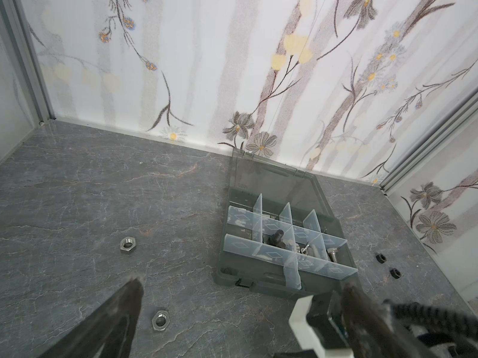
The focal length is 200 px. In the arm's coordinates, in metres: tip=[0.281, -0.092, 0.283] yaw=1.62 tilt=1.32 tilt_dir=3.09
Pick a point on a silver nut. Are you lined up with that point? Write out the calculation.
Silver nut: at (128, 242)
Spot straight below the gripper: below the picture
Offset right in the picture ≈ -0.111 m
Offset up in the picture ≈ 0.157 m
Picture right, in the arm's axes = (cos(yaw), sin(yaw)) = (cos(1.62), sin(1.62)) = (-0.049, 0.999)
Picture up, in the arm's axes = (-sin(yaw), cos(yaw)) = (-0.999, -0.049)
Move = offset right × picture right + offset up × picture up = -0.111 × (-0.049, 0.999) + 0.157 × (-0.999, -0.049) = (-0.151, -0.119) m
Target = tip + move = (0.281, -0.092) + (-0.151, -0.119) = (0.130, -0.211) m
Distance to move = √((-0.151)² + (-0.119)²) = 0.192 m
Lined up (within 0.02 m)? 0.192 ≥ 0.02, so no
